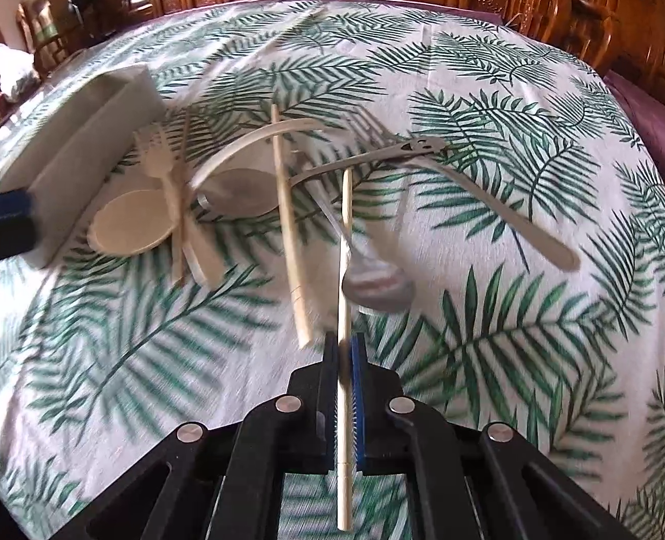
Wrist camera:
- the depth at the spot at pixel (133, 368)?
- 136 mm
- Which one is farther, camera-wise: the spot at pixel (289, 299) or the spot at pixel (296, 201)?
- the spot at pixel (296, 201)
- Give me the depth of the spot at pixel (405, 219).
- 171 mm
